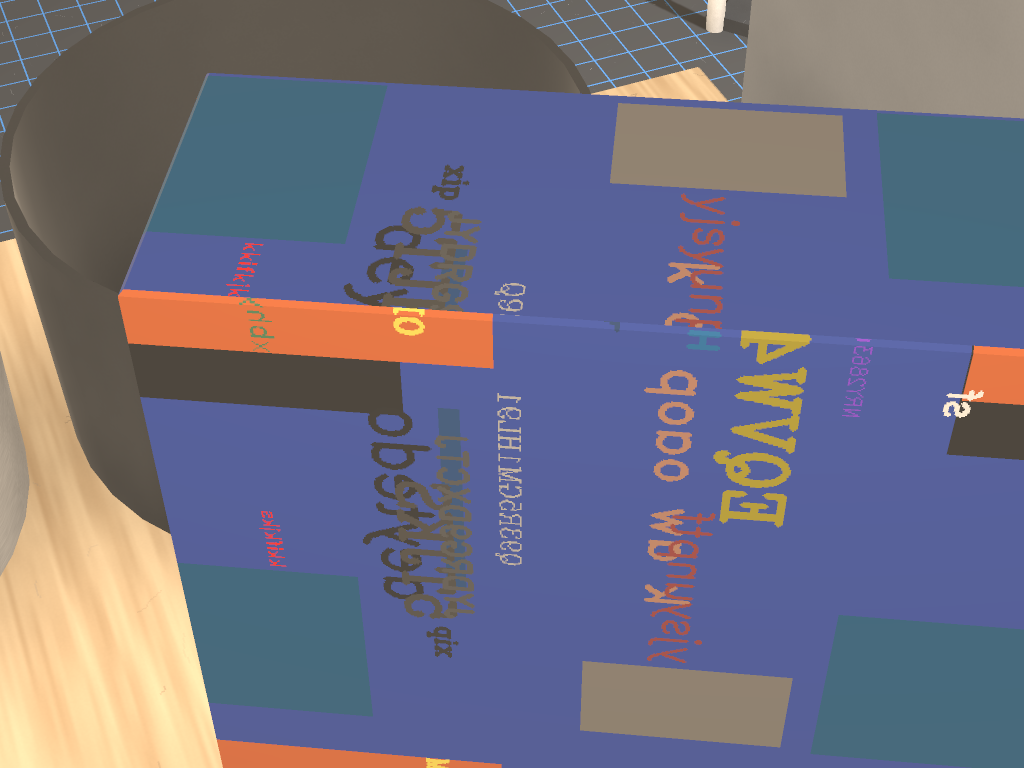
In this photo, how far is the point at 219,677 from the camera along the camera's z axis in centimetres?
33.3

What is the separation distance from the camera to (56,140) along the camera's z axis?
1.728ft

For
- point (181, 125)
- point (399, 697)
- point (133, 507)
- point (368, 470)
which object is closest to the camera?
point (368, 470)

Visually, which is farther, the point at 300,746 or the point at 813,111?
the point at 300,746

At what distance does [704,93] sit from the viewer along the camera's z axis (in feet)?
2.198

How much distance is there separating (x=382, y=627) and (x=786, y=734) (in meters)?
0.079

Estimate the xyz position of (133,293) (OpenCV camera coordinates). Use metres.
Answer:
(-0.058, -0.014, 0.264)

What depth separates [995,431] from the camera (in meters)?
0.265

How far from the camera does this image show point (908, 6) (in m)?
0.582

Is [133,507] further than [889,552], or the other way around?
[133,507]

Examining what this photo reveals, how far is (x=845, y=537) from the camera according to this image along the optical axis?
0.286 m

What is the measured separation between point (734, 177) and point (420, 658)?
0.352ft

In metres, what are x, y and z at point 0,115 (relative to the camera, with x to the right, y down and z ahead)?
(-0.523, -0.275, 1.774)

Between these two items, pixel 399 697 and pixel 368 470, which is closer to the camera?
pixel 368 470

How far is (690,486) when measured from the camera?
0.281 m

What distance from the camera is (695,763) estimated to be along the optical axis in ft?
1.103

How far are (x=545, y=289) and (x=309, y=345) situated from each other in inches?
1.48

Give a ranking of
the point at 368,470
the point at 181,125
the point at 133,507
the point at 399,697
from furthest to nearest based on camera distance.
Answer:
the point at 181,125
the point at 133,507
the point at 399,697
the point at 368,470

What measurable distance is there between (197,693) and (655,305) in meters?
0.256

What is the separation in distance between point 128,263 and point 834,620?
34.7 centimetres

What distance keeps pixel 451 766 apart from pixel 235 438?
0.097 meters

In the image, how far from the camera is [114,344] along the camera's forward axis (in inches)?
18.05

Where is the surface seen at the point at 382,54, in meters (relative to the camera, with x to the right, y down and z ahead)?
(-0.043, -0.109, 0.573)
